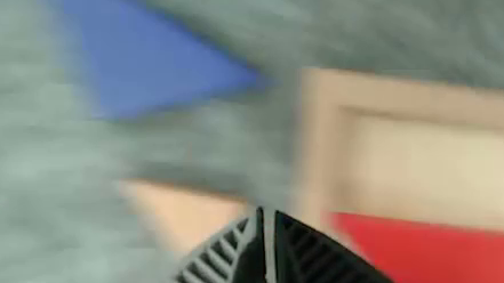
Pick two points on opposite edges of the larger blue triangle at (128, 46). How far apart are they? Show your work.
True size ≈ 2.9 cm
Endpoints: (95, 102), (153, 7)
Apparent size = √((153 - 95)² + (102 - 7)²) = 111 px
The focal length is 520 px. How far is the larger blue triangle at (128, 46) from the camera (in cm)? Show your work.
Distance from the camera = focal length × true size / apparent size = 520 × 2.9 / 111 = 13.6 cm
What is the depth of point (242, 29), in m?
0.14
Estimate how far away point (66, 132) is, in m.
0.14
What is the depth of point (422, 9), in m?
0.14
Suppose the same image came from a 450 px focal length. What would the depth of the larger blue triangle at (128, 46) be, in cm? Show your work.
Distance from the camera = focal length × true size / apparent size = 450 × 2.9 / 111 = 11.8 cm
